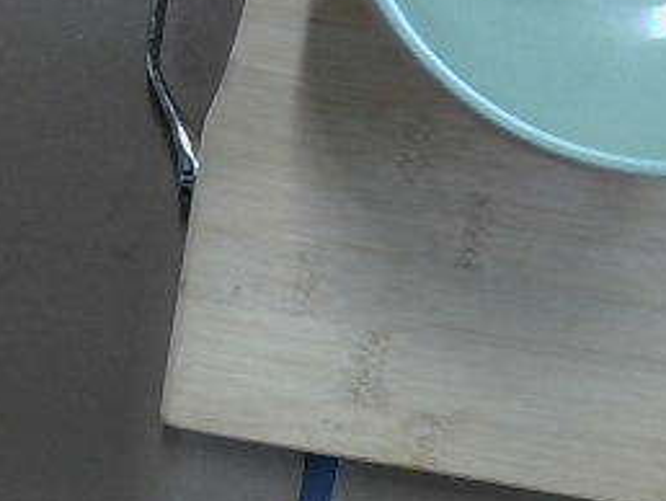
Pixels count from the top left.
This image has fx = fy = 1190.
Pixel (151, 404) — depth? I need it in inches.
about 12.6 in
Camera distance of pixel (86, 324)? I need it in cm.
about 31.8 cm
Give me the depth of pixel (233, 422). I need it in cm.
about 30.7 cm
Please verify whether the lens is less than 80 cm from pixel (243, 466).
yes
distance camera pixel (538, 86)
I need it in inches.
about 10.0 in
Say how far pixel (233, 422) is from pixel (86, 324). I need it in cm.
about 4.9 cm
